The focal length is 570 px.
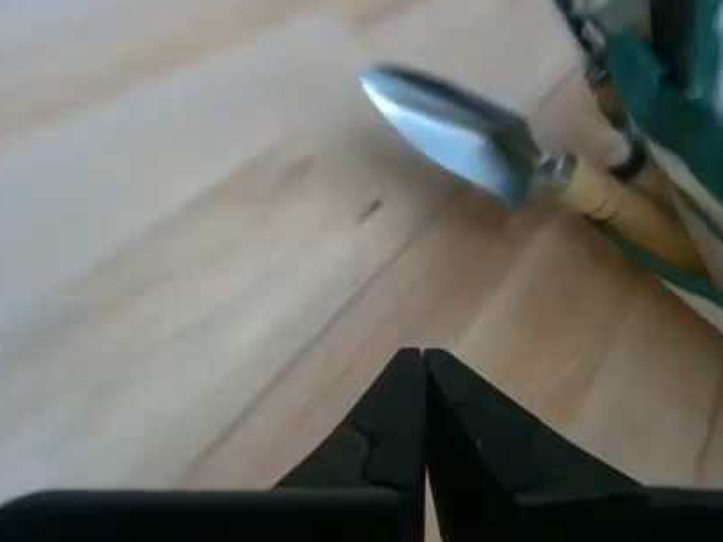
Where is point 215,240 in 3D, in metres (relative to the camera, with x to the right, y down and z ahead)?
(-0.049, -0.010, 0.195)

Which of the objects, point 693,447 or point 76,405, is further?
point 693,447

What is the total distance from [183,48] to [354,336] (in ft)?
0.48

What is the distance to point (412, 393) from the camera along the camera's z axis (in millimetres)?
84

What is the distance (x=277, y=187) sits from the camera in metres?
0.22

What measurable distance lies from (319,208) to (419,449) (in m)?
0.16

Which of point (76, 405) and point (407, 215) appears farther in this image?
point (407, 215)

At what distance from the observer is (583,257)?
27.2cm

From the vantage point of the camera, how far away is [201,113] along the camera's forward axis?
227 millimetres

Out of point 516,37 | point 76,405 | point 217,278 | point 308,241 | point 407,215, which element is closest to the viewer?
point 76,405

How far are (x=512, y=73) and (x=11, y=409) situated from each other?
0.32 m

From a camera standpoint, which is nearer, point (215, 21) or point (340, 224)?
point (340, 224)

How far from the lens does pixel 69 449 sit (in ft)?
0.46

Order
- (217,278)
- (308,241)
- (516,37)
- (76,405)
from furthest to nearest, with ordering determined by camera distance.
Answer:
(516,37)
(308,241)
(217,278)
(76,405)

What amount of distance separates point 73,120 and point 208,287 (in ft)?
0.26

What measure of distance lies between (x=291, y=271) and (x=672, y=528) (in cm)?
17.2

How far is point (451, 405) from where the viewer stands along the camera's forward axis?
0.259 ft

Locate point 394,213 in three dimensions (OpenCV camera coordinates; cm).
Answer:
(1.4, -2.4, 23.8)

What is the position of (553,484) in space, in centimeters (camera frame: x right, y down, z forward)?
(2.0, 2.2, 5.7)

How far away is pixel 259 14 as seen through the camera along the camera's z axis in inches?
11.08

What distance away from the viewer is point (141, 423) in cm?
15.2

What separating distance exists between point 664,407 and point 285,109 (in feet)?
0.67

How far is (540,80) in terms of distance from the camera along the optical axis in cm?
36.1
